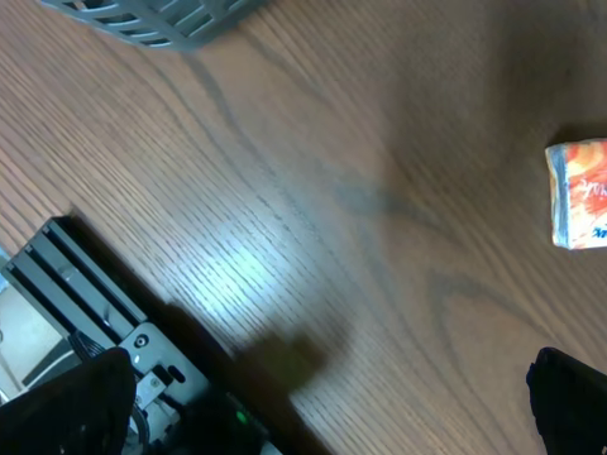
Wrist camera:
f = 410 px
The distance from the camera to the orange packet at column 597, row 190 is 259 mm.
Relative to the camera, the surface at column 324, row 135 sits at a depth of 308 mm.
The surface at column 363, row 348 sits 317 mm from the camera.
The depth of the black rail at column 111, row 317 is 317 mm.
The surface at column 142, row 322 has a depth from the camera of 308 mm.
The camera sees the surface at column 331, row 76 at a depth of 305 mm.
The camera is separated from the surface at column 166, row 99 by 320 mm.
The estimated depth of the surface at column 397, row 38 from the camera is 298 mm.
